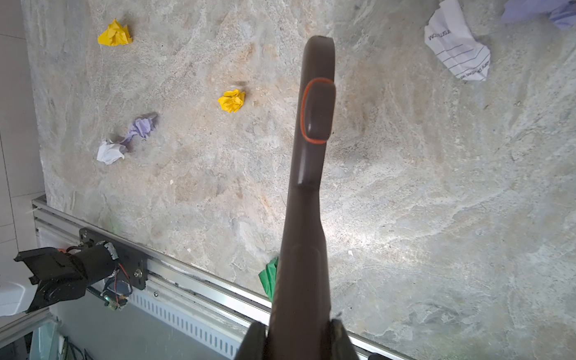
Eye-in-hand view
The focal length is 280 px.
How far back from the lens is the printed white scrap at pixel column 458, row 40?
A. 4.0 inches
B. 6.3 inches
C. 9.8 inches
C
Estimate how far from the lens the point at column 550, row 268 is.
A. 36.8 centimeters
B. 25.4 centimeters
B
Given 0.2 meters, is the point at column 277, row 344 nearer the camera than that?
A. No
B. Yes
B
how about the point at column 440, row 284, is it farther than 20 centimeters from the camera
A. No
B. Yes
B
